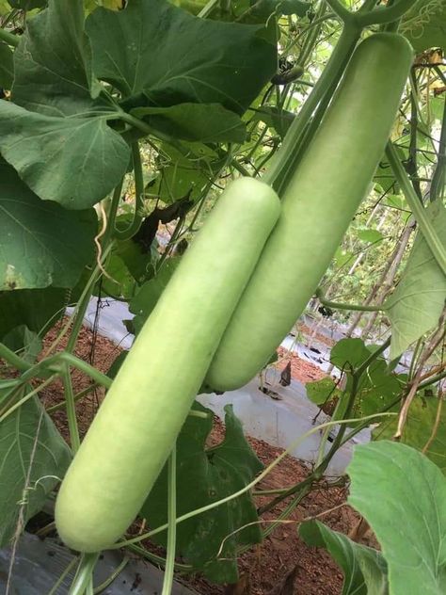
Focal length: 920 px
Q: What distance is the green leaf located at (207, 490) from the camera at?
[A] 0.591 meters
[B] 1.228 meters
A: [B] 1.228 meters
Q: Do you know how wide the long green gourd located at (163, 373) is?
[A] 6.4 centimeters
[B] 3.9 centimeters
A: [A] 6.4 centimeters
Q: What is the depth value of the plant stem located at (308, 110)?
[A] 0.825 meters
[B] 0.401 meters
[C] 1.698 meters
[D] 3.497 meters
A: [A] 0.825 meters
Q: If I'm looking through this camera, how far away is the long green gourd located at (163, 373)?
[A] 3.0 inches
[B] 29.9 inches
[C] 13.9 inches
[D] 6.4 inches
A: [B] 29.9 inches
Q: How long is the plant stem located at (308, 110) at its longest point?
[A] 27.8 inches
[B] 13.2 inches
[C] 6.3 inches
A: [C] 6.3 inches
